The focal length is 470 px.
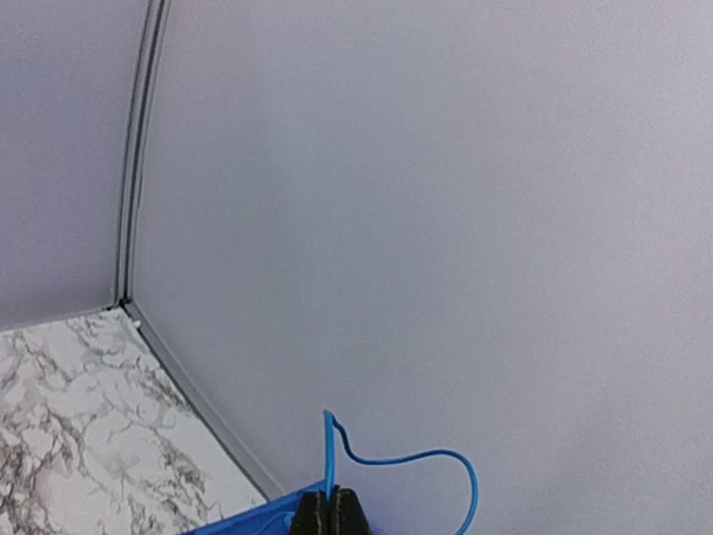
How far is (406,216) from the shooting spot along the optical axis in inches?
16.23

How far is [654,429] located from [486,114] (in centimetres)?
26.7

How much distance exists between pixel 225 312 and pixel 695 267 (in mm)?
555

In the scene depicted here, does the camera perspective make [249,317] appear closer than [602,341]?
No

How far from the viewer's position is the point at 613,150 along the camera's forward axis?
286 millimetres

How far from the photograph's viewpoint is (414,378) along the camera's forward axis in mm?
426

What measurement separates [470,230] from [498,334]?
86mm

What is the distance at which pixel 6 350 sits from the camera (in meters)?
0.633

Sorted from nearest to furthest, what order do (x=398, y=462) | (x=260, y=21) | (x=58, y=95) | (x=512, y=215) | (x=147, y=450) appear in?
(x=512, y=215)
(x=398, y=462)
(x=260, y=21)
(x=147, y=450)
(x=58, y=95)

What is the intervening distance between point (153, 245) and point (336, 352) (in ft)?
1.510

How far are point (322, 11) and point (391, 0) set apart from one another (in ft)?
0.295

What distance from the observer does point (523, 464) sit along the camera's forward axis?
0.358m

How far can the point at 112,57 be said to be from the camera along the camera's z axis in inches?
25.93

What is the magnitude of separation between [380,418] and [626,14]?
41.5 centimetres

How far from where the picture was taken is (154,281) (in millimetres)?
794

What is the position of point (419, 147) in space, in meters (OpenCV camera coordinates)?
(0.054, -0.101, 0.394)

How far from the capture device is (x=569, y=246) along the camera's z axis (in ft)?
1.047

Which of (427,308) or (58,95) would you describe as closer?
(427,308)

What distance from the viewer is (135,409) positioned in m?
0.640

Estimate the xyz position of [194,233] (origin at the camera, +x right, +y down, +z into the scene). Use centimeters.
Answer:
(-23.6, -5.1, 66.6)

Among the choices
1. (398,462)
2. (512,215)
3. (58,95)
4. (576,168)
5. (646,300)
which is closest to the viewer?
(646,300)

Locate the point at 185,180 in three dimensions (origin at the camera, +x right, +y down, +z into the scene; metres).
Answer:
(-0.255, -0.130, 0.671)

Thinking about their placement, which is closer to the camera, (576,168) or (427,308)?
(576,168)
